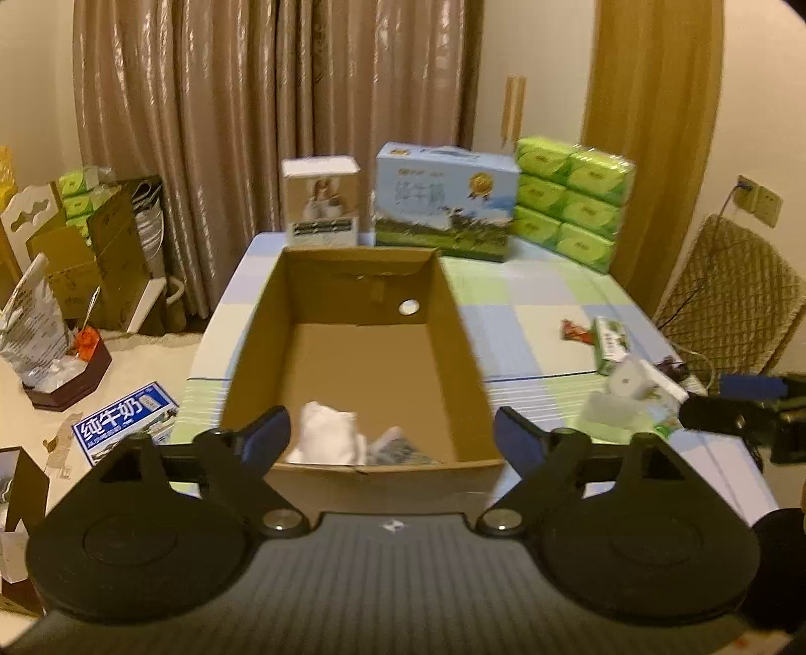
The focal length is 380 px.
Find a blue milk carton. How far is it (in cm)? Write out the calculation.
Pixel: (446, 198)
Edges: (375, 190), (513, 209)
Size in the image = √((513 - 375)² + (209 - 190)²) = 139 px
Actual size ≈ 27.2 cm
Distance from the camera = focal length × actual size / size in the image = 380 × 27.2 / 139 = 74.4 cm
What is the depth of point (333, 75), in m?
1.25
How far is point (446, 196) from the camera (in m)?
0.69
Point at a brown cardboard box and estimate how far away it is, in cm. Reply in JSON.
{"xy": [328, 337], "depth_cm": 54.2}
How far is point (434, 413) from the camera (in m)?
0.44
